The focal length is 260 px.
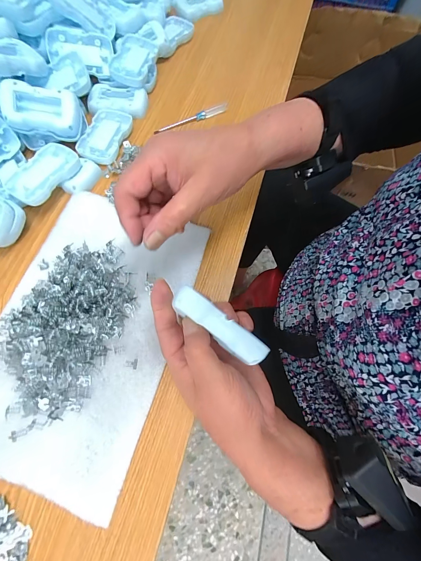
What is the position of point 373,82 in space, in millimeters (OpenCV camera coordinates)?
(169, -205, 270)

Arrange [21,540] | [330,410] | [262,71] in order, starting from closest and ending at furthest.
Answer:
[21,540], [330,410], [262,71]

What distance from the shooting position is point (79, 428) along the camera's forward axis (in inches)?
9.75

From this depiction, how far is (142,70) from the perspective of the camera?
398mm

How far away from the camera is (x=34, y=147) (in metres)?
0.367

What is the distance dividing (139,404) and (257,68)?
0.556 m

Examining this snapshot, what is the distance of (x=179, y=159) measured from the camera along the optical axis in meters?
0.201

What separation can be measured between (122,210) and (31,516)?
285 mm

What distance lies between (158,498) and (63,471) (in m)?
0.090

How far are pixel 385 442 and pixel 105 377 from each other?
288 millimetres

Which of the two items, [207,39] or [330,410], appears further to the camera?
[207,39]

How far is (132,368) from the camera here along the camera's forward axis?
0.873ft

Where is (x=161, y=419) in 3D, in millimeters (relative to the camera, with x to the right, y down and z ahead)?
(-49, 139, 260)

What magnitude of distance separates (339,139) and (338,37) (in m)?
1.019

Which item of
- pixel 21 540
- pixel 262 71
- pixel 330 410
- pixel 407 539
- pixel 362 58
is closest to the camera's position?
pixel 407 539

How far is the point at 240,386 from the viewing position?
0.203m

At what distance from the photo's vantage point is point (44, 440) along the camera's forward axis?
24.2 cm

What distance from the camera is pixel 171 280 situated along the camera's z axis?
299 mm

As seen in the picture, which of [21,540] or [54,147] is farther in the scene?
[54,147]

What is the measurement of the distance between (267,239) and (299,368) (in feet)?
1.040

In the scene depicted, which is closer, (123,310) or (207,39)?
(123,310)

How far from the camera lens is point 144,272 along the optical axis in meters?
0.299

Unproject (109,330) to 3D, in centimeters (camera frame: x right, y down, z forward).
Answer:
(-10.6, 5.3, 27.3)
